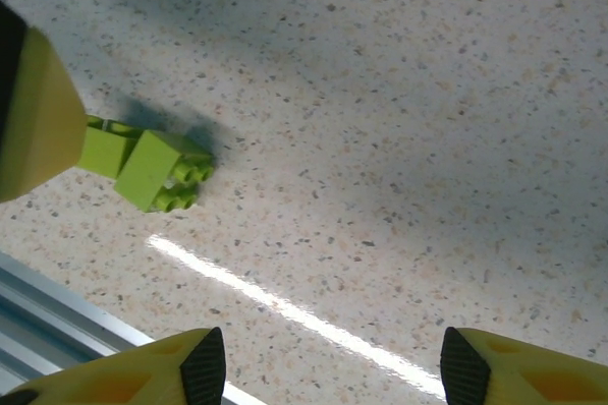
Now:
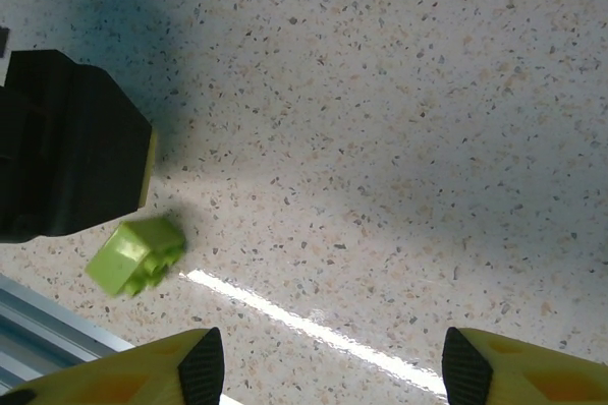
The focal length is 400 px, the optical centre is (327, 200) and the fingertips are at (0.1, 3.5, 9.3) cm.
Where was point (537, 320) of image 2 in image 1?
[566, 326]
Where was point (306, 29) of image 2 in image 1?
[344, 17]
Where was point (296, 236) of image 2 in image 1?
[323, 231]
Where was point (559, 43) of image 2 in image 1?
[607, 46]
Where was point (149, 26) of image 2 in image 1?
[177, 5]
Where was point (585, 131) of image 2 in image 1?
out of view
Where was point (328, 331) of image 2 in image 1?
[351, 329]
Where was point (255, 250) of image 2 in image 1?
[279, 244]
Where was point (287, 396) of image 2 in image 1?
[305, 393]
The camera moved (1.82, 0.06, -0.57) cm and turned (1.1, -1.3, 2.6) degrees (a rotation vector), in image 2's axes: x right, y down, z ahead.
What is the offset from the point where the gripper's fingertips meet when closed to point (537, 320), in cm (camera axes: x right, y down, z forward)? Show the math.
Same point in image 1: (566, 326)
Lens distortion: small
Without the rotation = (566, 326) rotated by (-1.1, 1.3, -2.6) degrees = (586, 325)
Shift in x = 586 - 537 = 49 px
Pixels from centre = 586 - 327 = 259 px
Depth = (focal length * move right - pixels from centre * move ahead) / shift = (400 * 1.82 - 259 * (-0.57)) / 49 = (728 - (-147.63)) / 49 = 875.63 / 49 = 17.9 cm
Right of the camera = (x - centre x) * depth / focal length = (537 - 327) * 17.9 / 400 = 9.4 cm
Down from the camera = (y - centre y) * depth / focal length = (320 - 200) * 17.9 / 400 = 5.4 cm
From the fingertips = (right, down, depth) - fingertips = (9.4, 5.4, 17.9) - (0.1, 3.5, 9.3) = (9.3, 1.9, 8.6) cm
Is that point where the fingertips would close? no
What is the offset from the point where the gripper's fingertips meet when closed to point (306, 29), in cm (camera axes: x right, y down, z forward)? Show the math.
Same point in image 1: (344, 17)
Lens distortion: small
Without the rotation = (344, 17) rotated by (-1.1, 1.3, -2.6) degrees = (345, 25)
Shift in x = 345 - 306 = 39 px
Pixels from centre = 345 - 327 = 18 px
Depth = (focal length * move right - pixels from centre * move ahead) / shift = (400 * 1.82 - 18 * (-0.57)) / 39 = (728 - (-10.26)) / 39 = 738.26 / 39 = 18.9 cm
Right of the camera = (x - centre x) * depth / focal length = (306 - 327) * 18.9 / 400 = -1.0 cm
Down from the camera = (y - centre y) * depth / focal length = (29 - 200) * 18.9 / 400 = -8.1 cm
From the fingertips = (right, down, depth) - fingertips = (-1.0, -8.1, 18.9) - (0.1, 3.5, 9.3) = (-1.1, -11.6, 9.6) cm
Is that point where the fingertips would close? no
